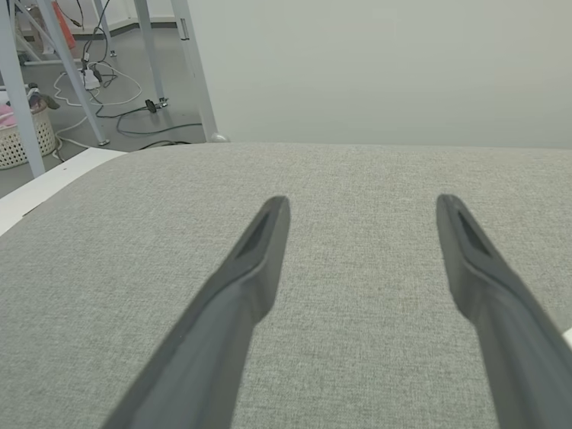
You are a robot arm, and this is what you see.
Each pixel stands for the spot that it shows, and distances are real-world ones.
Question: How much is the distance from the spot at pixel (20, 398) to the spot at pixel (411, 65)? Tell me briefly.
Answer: Estimated: 567 millimetres.

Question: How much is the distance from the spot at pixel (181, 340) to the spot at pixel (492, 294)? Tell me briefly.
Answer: Estimated: 57 millimetres.

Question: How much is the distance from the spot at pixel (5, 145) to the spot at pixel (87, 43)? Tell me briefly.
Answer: Estimated: 1374 millimetres.

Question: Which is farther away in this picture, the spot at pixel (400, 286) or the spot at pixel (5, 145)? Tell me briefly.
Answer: The spot at pixel (5, 145) is more distant.

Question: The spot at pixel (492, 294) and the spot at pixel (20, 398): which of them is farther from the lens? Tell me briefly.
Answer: It would be the spot at pixel (20, 398).

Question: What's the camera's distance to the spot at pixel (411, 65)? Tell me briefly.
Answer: About 539 millimetres from the camera.

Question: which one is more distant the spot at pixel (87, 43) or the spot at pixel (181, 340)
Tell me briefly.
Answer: That's the spot at pixel (87, 43).

